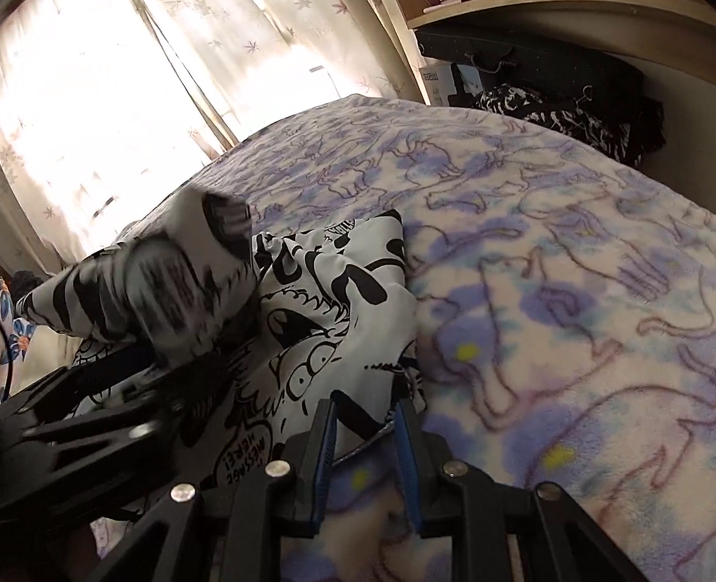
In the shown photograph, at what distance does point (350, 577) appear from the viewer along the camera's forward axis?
0.10 meters

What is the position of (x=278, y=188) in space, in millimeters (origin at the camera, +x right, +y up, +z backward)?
(-135, 177, -509)

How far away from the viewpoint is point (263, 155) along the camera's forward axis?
738 millimetres

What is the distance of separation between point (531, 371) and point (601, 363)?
0.04m

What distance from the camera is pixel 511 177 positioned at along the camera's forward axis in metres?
0.28

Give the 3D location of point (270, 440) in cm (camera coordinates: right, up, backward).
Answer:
(-4.6, -7.6, -14.6)

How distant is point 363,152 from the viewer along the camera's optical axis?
470 millimetres

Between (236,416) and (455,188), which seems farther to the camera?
(455,188)

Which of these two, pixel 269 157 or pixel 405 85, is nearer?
pixel 269 157

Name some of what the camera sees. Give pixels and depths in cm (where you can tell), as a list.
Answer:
- garment (178, 291)
- bright curtained window (106, 101)
- fleece blanket (595, 332): 13.2 cm

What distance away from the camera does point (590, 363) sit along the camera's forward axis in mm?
121

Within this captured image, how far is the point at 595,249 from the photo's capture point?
0.17 meters

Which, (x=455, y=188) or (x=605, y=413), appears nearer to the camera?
(x=605, y=413)

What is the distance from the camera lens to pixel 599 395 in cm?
10.6

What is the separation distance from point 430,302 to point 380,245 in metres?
0.06

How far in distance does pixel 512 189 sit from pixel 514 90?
667 mm

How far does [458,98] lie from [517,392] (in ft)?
3.72

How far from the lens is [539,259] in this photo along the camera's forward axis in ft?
0.62
